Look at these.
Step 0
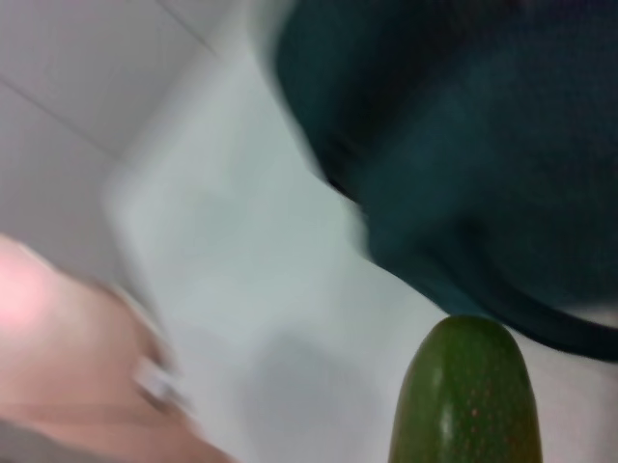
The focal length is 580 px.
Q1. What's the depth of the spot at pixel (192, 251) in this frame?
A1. about 587 millimeters

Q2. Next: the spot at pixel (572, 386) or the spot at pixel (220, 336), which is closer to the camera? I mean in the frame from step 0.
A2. the spot at pixel (572, 386)

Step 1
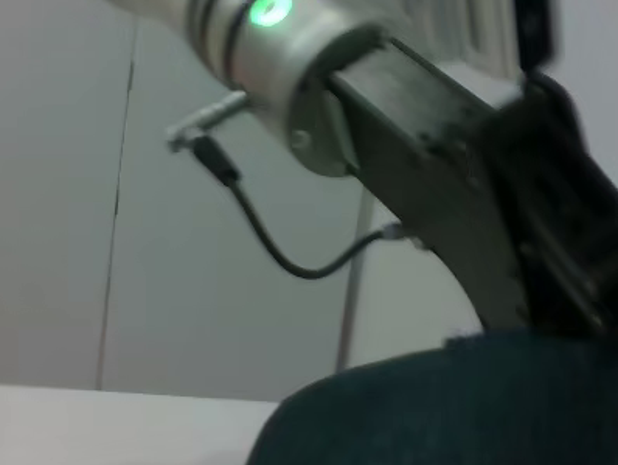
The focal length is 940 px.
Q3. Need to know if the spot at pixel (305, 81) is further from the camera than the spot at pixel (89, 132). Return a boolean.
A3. false

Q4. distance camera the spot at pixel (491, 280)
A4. about 258 millimeters

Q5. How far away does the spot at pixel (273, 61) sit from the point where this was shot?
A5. about 304 millimeters

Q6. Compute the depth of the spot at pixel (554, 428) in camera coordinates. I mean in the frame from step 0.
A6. about 286 millimeters

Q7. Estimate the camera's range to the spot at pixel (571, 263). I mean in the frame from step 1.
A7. about 222 millimeters

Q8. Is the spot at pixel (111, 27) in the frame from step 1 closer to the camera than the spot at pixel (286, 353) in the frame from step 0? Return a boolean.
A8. false

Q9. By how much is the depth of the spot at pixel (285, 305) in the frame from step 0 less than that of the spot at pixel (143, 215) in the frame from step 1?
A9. 697 millimeters

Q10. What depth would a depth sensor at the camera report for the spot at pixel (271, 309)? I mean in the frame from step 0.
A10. about 480 millimeters

